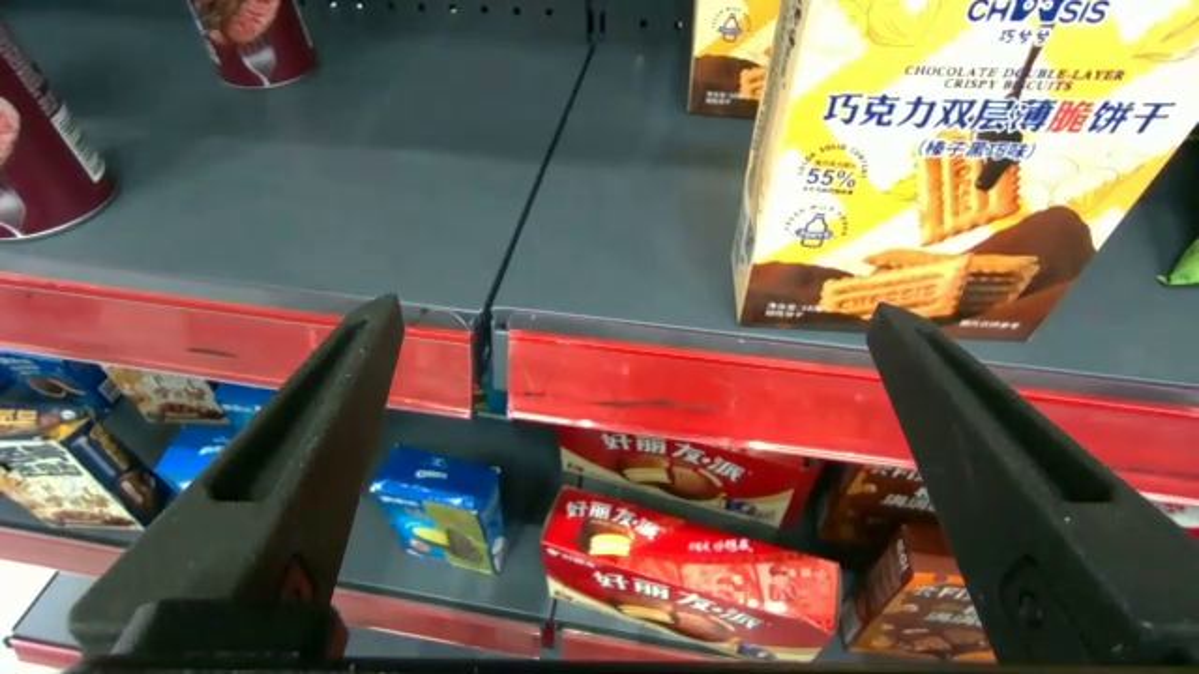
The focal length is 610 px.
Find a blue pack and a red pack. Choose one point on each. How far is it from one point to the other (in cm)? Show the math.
Blue pack: pixel (435, 489), depth ≈ 53.7 cm
Red pack: pixel (718, 588), depth ≈ 49.4 cm
Gap in the image plane ≈ 25.0 cm
Depth gap = 53.7 − 49.4 = 4.3 cm
Straight-line distance = √(gap in the image plane² + depth gap²) = √(25.0² + 4.3²) = 25.4 cm
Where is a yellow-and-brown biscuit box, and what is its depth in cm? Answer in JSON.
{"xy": [976, 122], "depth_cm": 18.4}
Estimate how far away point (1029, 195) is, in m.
0.201
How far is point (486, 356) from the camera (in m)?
0.280
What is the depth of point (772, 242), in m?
0.225
